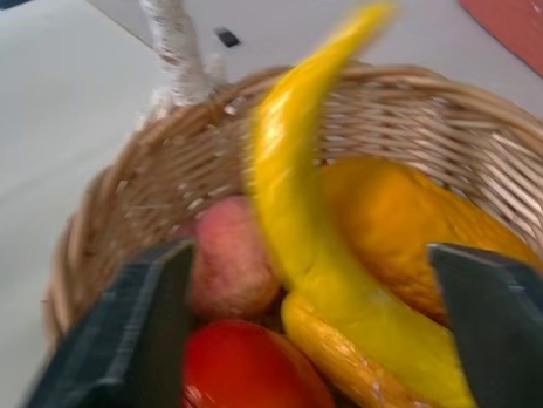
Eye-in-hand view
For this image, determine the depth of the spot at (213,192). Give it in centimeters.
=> 23.5 centimetres.
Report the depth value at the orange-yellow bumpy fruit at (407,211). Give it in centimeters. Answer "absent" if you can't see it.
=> 18.7 centimetres.
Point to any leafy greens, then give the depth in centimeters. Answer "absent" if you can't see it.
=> absent
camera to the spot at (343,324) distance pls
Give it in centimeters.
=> 15.9 centimetres.
